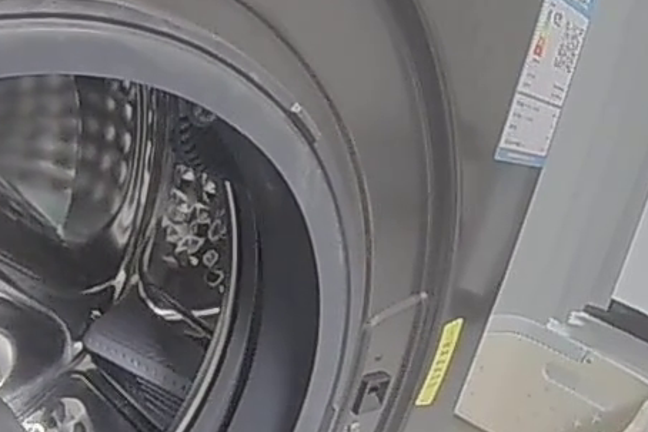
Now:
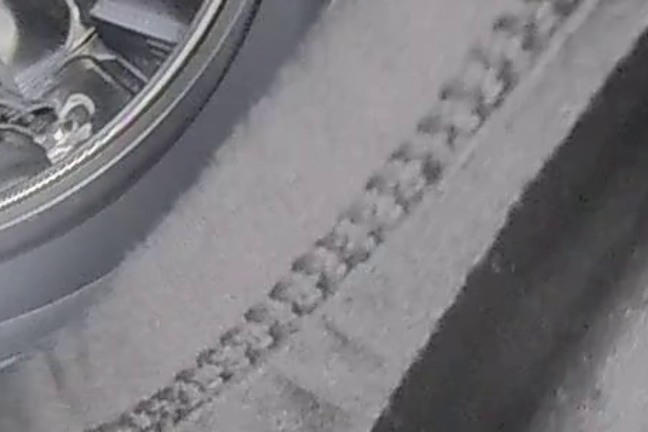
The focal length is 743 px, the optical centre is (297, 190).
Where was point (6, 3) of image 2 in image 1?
[4, 329]
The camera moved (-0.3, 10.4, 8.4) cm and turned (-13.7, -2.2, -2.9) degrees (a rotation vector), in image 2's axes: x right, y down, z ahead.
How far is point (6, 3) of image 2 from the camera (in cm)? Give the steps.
Same point in image 1: (4, 329)
Lens distortion: too large to triangulate
Depth ≈ 51.8 cm
